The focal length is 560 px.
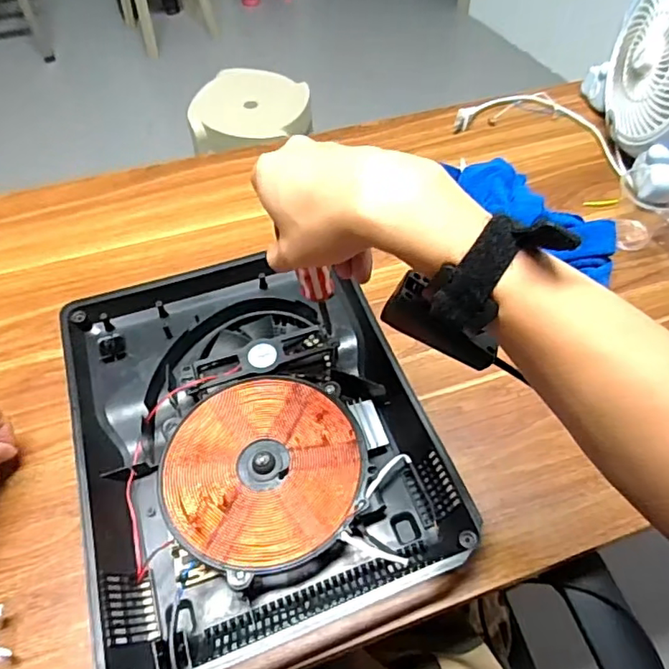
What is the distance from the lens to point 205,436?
45.6cm

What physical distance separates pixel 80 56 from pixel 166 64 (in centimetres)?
31.3

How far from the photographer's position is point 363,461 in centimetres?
44.0

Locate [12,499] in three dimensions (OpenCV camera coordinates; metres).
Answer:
(-0.269, 0.138, 0.487)

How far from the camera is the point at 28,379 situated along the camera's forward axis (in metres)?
0.55

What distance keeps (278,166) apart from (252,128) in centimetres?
105.2

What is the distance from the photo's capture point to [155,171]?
0.73 meters

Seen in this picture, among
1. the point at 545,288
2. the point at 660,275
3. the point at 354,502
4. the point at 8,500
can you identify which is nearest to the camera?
the point at 545,288

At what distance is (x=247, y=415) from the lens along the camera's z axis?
468 mm

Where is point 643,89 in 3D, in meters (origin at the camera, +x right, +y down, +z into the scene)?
(0.382, -0.303, 0.668)

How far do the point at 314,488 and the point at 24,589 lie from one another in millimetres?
240

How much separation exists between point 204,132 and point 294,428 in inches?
39.46

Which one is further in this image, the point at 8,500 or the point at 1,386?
the point at 1,386

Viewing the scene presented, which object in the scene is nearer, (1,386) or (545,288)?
(545,288)

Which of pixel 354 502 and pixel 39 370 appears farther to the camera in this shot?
pixel 39 370

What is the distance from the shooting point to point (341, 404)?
469 millimetres

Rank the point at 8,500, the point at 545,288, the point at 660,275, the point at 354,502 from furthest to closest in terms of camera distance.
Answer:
the point at 660,275
the point at 8,500
the point at 354,502
the point at 545,288

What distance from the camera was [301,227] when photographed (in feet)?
1.04

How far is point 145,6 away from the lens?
217.4 centimetres

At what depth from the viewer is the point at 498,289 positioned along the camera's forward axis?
0.26m

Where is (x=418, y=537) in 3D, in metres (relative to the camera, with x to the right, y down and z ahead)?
(0.068, 0.162, 0.443)

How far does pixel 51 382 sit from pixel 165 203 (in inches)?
10.17

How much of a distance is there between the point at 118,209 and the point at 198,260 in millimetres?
133
